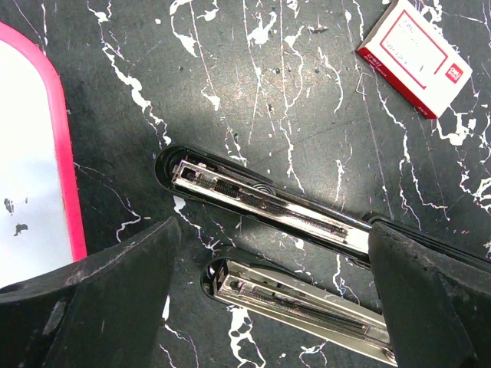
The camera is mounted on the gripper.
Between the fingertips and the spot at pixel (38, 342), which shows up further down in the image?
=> the spot at pixel (38, 342)
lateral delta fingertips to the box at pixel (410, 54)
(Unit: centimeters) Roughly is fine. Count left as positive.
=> -8
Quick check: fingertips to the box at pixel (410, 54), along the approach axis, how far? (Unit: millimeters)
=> 110
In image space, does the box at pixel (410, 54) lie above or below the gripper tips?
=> above
